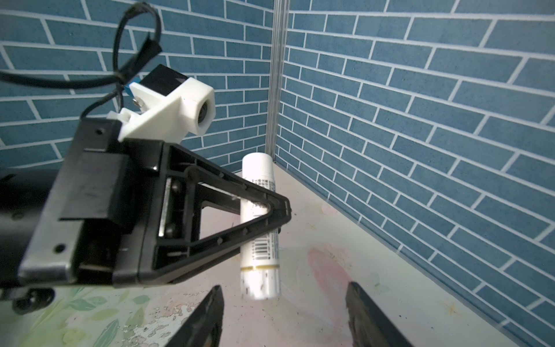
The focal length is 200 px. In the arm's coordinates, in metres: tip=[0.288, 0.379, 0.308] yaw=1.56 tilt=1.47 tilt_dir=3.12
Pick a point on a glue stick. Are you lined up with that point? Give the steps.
Glue stick: pixel (260, 255)
Where the gripper would land if it went straight down: below the picture
Offset right in the picture ~ -0.010 m
Offset up in the picture ~ 0.025 m
Picture right, in the arm's axes = (cos(yaw), sin(yaw)) = (cos(1.56), sin(1.56)) = (0.011, 1.000)
Picture up, in the arm's axes = (-sin(yaw), cos(yaw)) = (-1.000, 0.011)
Move = offset right * picture right + offset up * picture up = -0.010 * (0.011, 1.000) + 0.025 * (-1.000, 0.011) = (-0.025, -0.010) m
Target = tip + move = (0.288, 0.379) + (-0.025, -0.010) = (0.263, 0.369) m
Distance to move = sqrt((-0.025)**2 + (-0.010)**2) = 0.027 m
Lined up (within 0.02 m)? 0.027 >= 0.02, so no
